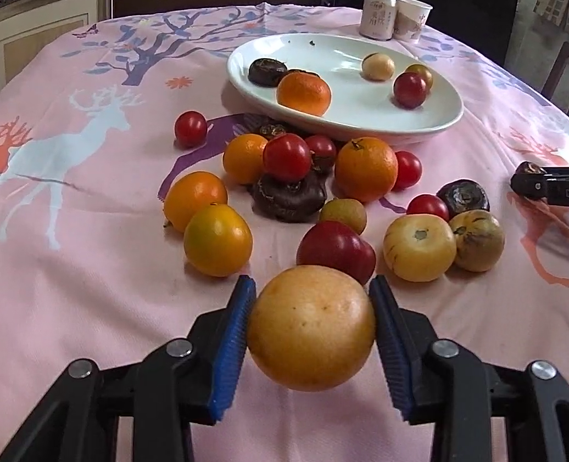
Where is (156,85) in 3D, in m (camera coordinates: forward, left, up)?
(0.346, 0.152, 0.164)

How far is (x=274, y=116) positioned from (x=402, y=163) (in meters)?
0.11

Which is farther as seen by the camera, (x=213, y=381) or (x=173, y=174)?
(x=173, y=174)

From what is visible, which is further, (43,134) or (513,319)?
(43,134)

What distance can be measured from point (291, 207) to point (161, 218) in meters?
0.09

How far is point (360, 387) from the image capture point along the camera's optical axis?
147 mm

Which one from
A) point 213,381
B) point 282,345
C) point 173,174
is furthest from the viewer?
point 173,174

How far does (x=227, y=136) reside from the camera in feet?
0.94

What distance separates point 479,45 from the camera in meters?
1.25

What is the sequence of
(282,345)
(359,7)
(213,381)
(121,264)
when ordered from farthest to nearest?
1. (359,7)
2. (121,264)
3. (282,345)
4. (213,381)

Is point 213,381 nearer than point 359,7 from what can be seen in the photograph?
Yes

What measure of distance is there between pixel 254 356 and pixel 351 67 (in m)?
0.40

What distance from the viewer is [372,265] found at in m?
0.17

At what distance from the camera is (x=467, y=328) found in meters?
0.17

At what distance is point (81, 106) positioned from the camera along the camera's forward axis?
0.30 m

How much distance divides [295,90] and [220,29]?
1.240 feet

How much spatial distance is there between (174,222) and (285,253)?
6.9 cm

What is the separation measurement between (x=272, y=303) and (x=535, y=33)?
1.91 m

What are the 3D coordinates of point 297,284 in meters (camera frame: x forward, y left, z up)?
(0.107, -0.004, -0.017)

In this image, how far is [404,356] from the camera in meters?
0.08

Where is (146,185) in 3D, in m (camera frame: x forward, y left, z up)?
(0.236, 0.103, 0.032)

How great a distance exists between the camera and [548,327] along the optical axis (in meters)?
0.15

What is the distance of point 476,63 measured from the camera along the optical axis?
47.5cm
